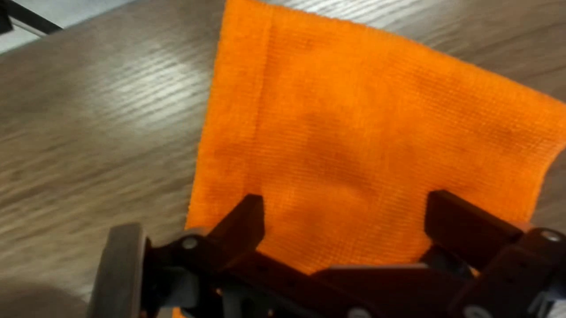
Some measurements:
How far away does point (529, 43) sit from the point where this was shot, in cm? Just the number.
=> 15.7
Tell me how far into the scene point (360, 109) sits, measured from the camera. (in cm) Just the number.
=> 15.0
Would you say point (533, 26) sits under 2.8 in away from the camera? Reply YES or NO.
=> NO
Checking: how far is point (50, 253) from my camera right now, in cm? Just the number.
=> 16.1
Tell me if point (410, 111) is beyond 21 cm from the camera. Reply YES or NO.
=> NO
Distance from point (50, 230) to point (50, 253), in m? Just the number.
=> 0.011
